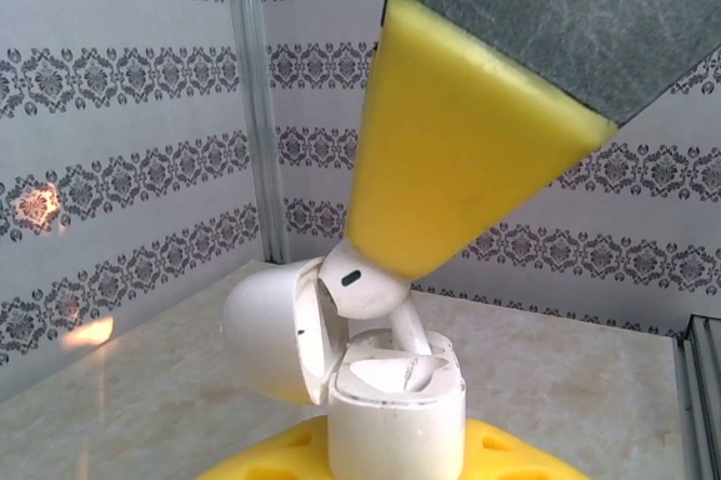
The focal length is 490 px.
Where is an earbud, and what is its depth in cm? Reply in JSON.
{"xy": [364, 284], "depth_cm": 8.8}
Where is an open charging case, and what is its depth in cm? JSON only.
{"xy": [394, 448], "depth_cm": 7.4}
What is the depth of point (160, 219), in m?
0.74
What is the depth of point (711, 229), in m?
0.65
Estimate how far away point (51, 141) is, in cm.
58.5
